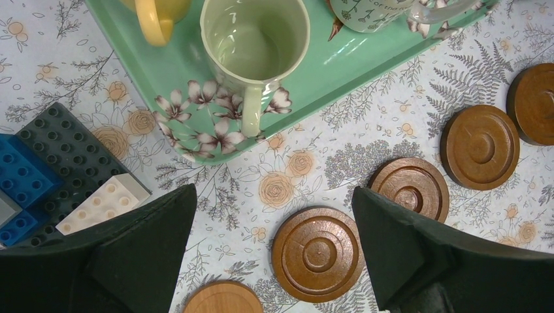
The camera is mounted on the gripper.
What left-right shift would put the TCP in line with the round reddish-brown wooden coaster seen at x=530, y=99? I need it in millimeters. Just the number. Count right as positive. +333
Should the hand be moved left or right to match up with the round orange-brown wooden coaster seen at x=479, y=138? right
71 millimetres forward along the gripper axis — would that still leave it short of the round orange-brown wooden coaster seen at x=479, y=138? Yes
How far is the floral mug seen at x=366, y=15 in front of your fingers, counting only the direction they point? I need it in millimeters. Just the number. 213
